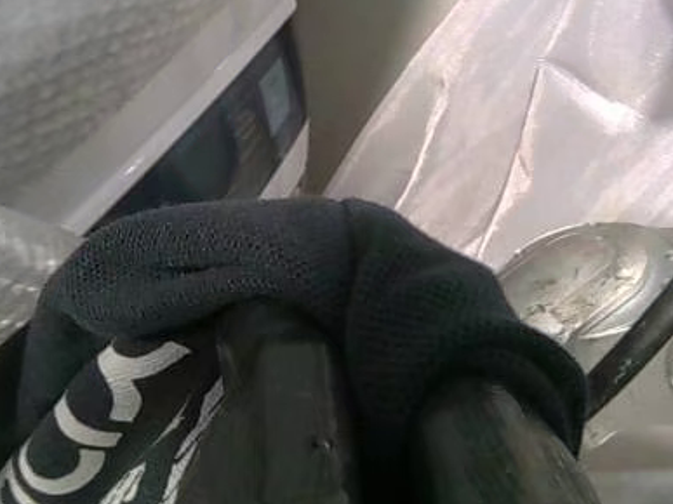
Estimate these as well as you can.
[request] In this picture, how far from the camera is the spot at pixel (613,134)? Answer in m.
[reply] 0.374
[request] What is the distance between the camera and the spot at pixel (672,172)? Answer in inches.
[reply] 14.2
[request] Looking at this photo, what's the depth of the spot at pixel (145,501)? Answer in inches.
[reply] 4.2
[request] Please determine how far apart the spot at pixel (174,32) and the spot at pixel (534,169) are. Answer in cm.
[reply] 26.1
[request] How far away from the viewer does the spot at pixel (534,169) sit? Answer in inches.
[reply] 16.4
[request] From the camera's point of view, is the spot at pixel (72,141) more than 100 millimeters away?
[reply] Yes
